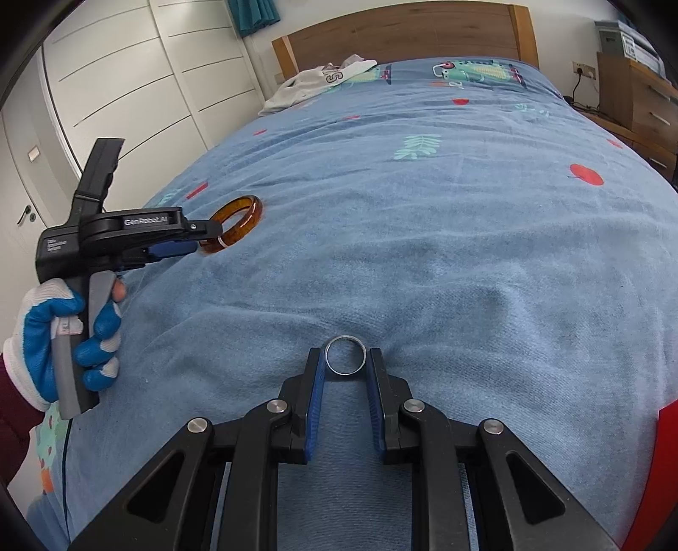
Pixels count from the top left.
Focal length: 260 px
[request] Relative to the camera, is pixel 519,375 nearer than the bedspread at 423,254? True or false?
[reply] True
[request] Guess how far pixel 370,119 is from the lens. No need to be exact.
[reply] Approximately 387 millimeters
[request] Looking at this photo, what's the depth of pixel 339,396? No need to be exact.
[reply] Approximately 102 millimeters
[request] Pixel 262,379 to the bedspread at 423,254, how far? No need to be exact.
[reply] Approximately 108 millimeters
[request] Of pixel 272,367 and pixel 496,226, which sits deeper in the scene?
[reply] Pixel 496,226
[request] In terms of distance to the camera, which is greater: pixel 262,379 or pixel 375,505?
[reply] Pixel 262,379
